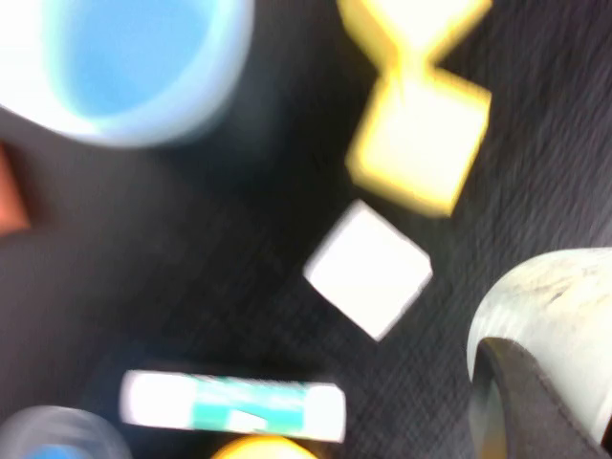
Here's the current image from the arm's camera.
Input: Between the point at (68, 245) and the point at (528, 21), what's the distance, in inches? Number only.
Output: 8.4
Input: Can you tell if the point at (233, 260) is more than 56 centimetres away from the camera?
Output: No.
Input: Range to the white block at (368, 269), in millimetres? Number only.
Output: 221
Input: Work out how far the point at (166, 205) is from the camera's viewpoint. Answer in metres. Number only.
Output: 0.247
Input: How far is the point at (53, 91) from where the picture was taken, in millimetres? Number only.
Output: 243
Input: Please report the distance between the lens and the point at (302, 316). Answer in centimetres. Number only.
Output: 24.8
